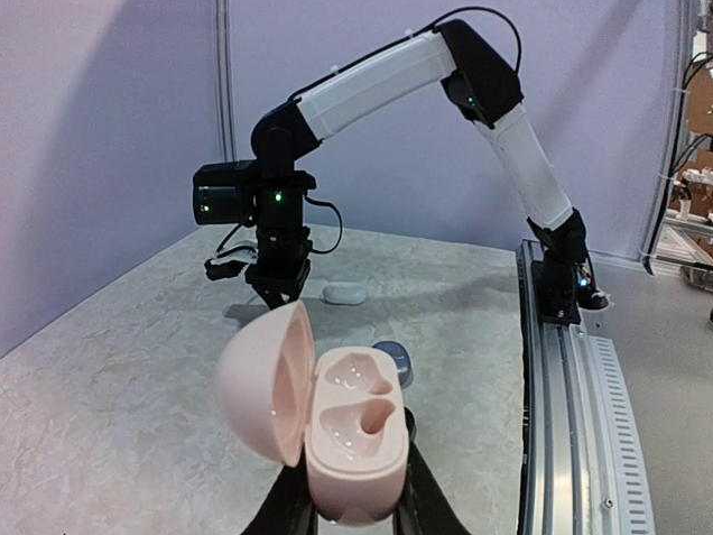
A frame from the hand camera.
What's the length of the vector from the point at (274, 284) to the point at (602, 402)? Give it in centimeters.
About 42.0 centimeters apart.
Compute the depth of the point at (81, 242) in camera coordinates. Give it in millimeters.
Around 561 millimeters.
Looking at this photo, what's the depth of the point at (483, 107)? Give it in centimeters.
I'd say 38.2 centimeters.
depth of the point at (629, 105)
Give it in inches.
About 22.5 inches from the camera.
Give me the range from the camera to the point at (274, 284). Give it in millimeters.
I'd say 449 millimeters.
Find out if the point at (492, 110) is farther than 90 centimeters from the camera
nope
